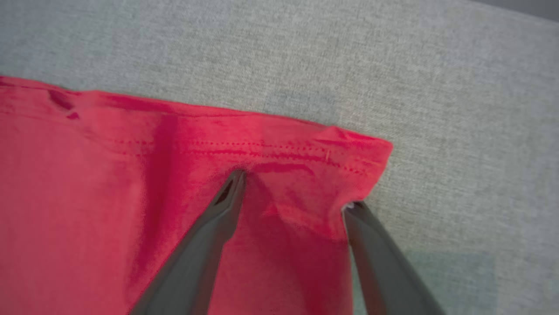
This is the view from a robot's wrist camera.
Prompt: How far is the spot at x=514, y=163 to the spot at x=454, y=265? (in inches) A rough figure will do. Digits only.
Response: 2

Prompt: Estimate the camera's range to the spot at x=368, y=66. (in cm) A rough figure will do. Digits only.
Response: 10

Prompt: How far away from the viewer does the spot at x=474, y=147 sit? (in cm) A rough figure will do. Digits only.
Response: 9

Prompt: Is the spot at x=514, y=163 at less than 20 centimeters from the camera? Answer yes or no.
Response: Yes.

